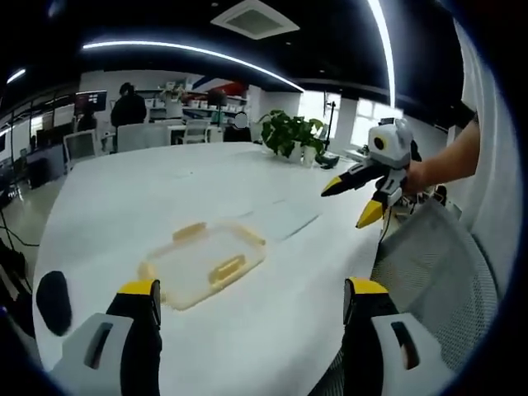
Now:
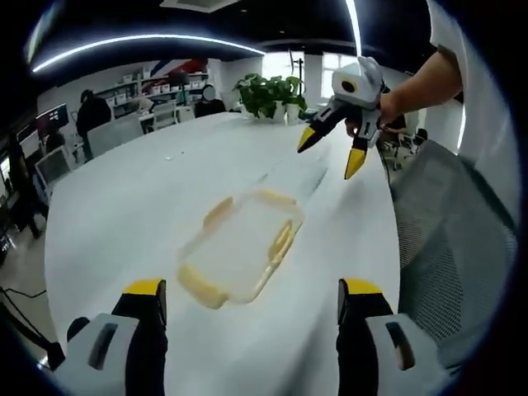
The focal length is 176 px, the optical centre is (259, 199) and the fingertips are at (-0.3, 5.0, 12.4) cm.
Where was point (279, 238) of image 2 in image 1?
[223, 267]
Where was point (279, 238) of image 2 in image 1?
[222, 267]
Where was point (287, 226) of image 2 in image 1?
[236, 259]
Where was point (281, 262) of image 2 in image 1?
[224, 289]
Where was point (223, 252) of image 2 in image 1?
[180, 265]
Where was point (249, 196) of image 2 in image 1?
[224, 227]
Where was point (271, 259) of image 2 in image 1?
[212, 283]
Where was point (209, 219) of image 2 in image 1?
[180, 235]
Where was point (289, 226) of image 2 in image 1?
[238, 260]
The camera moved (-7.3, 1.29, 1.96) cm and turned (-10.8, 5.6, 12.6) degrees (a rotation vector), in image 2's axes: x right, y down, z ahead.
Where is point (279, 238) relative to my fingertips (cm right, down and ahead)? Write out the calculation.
Match in image 1: (222, 267)
Lens distortion: small
Corrected for the turn = (222, 267) rotated by (10.8, -5.6, -12.6) degrees = (218, 240)
Shift in x = 218 - 279 = -61 px
Pixels from centre = 218 - 259 = -41 px
Depth = (focal length * move right - pixels from centre * move ahead) / shift = (176 * (-7.3) - (-41) * 1.96) / (-61) = (-1284.8 - (-80.36)) / (-61) = -1204.44 / (-61) = 19.7 cm
Right of the camera = (x - centre x) * depth / focal length = (279 - 259) * 19.7 / 176 = 2.2 cm
Down from the camera = (y - centre y) * depth / focal length = (238 - 199) * 19.7 / 176 = 4.4 cm
From the fingertips = (right, down, depth) - fingertips = (2.2, 4.4, 19.7) - (-0.3, 5.0, 12.4) = (2.5, -0.6, 7.3) cm
Would the fingertips close on that exact spot? no
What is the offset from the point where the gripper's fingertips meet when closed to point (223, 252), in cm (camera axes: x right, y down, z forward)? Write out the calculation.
Match in image 1: (180, 265)
Lens distortion: too large to triangulate
Estimated depth ≈ 20.7 cm
Right of the camera ≈ -4.4 cm
Down from the camera ≈ 6.6 cm
From the fingertips = (right, down, depth) - fingertips = (-4.4, 6.6, 20.7) - (-0.3, 5.0, 12.4) = (-4.1, 1.6, 8.3) cm
Would the fingertips close on that exact spot? no
